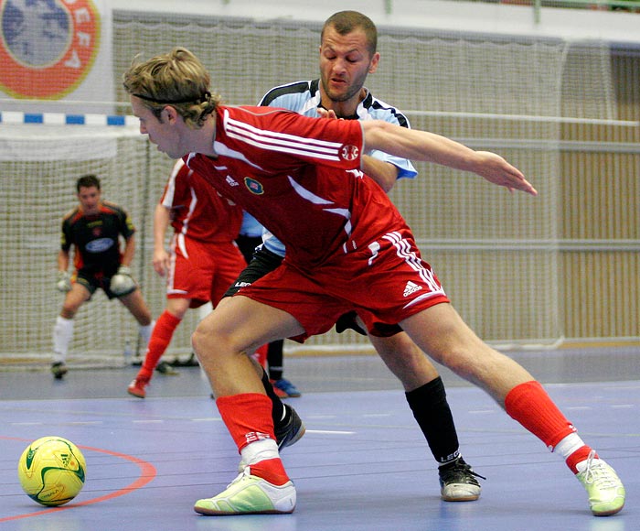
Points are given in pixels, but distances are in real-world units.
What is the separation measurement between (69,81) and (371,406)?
30.7 feet

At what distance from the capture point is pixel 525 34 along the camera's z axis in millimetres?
30934

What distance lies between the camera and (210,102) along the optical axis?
6492 mm

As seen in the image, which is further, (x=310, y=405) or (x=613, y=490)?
(x=310, y=405)

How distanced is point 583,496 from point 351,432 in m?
4.29

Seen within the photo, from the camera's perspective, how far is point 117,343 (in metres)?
25.2

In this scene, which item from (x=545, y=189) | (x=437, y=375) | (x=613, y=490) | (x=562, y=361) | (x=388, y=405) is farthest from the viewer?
(x=545, y=189)

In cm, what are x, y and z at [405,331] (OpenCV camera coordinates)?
(28, 22, 694)

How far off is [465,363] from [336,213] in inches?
26.2

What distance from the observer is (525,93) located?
30.3 metres

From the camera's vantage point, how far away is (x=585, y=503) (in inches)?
267

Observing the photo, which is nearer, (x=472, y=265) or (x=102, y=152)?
(x=102, y=152)

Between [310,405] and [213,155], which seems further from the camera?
[310,405]

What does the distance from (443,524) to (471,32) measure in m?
24.7

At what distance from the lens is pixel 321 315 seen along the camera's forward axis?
715 cm

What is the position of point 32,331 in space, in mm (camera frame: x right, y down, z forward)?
(-3430, 791, 25140)

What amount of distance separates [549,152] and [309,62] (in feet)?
16.7

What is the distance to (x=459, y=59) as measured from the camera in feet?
98.2

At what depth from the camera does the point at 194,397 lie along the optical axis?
15.8 m

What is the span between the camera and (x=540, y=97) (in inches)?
1197

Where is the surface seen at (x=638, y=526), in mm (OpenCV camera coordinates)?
(895, 733, 5921)

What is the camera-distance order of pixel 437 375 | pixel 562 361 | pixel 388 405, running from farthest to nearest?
1. pixel 562 361
2. pixel 388 405
3. pixel 437 375

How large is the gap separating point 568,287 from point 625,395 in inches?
748
